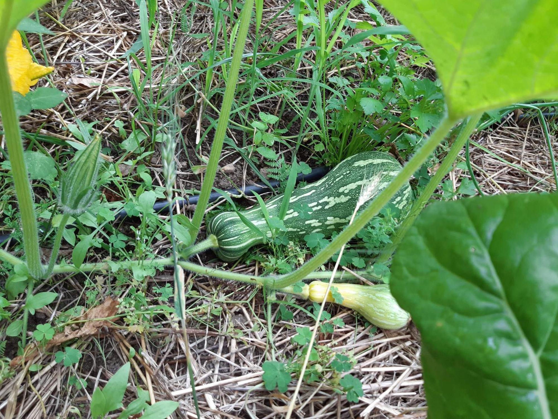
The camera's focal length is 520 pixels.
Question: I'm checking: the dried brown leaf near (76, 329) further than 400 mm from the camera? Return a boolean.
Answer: true

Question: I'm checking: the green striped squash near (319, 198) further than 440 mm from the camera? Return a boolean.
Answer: true

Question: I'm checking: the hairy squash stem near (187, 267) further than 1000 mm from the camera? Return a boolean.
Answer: false

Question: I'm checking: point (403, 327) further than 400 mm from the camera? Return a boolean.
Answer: true

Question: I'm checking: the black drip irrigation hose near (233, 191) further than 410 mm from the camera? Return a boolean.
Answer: true

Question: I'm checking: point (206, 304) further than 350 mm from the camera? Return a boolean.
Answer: true

